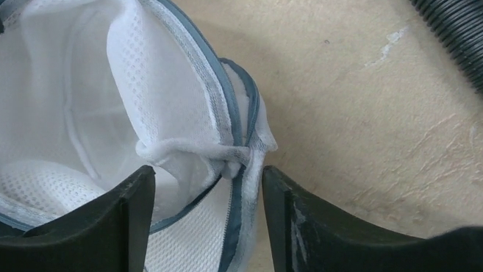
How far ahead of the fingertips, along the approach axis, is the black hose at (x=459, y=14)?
In the gripper's forward direction, the gap from the tips to the black hose at (x=459, y=14) measures 5.2 centimeters.
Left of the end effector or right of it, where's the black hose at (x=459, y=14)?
To reach the black hose at (x=459, y=14), the hand has to go right.
